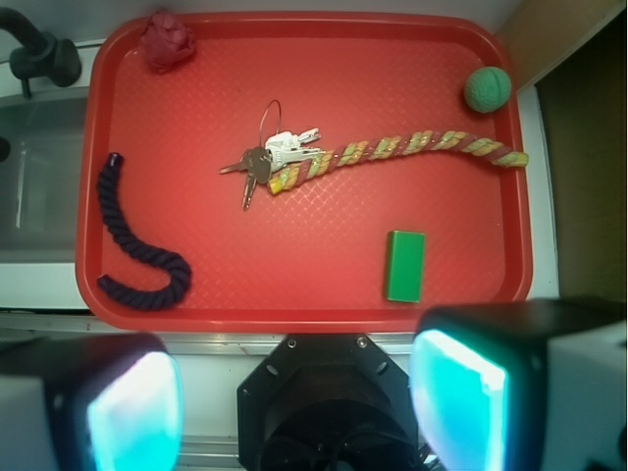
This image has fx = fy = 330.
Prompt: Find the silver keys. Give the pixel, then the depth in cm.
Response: [278, 155], 28.0 cm

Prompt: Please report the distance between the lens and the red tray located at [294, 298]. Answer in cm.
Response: 27.9

